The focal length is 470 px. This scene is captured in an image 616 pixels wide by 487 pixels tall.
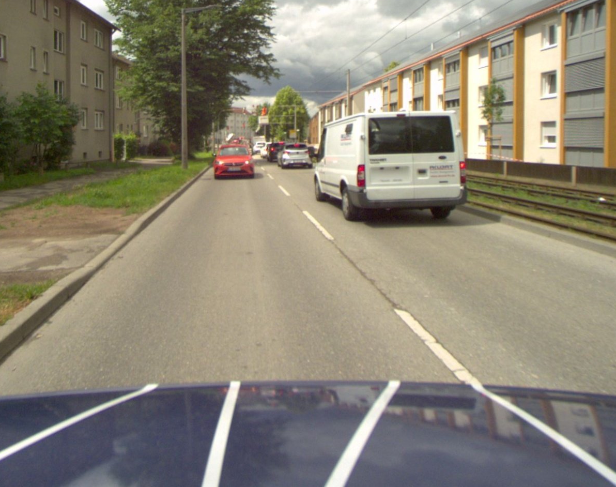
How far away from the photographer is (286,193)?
15026 millimetres

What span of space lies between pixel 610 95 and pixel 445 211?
59.8 feet

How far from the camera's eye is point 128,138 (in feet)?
115

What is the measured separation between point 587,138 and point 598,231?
15.7 meters

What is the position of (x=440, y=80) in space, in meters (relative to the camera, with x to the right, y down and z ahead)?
(10.59, -13.43, 38.93)

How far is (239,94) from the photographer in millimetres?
34586

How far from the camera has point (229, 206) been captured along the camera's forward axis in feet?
39.4

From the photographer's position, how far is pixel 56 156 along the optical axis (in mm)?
19940

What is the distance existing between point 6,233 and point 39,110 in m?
10.2

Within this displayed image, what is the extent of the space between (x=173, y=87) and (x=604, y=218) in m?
23.4

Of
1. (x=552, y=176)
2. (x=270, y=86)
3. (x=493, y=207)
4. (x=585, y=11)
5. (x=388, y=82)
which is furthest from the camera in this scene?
(x=388, y=82)

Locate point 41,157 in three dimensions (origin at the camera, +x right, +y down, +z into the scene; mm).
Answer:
(-11832, -3603, 18876)

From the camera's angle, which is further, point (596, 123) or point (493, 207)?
point (596, 123)

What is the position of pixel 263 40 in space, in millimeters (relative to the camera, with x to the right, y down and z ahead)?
(-3168, -13778, 30236)

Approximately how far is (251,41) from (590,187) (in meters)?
22.7

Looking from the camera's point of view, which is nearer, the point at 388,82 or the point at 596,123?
the point at 596,123

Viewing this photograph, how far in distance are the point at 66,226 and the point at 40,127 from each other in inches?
389

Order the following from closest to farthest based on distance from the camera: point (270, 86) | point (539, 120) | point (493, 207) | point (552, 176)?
point (493, 207) < point (552, 176) < point (539, 120) < point (270, 86)

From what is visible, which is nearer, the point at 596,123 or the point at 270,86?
the point at 596,123

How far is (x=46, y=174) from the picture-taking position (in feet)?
59.5

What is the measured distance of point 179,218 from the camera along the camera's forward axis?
1014 cm

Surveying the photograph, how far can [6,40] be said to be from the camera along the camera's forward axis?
16.6 m

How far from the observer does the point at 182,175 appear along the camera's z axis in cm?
1832
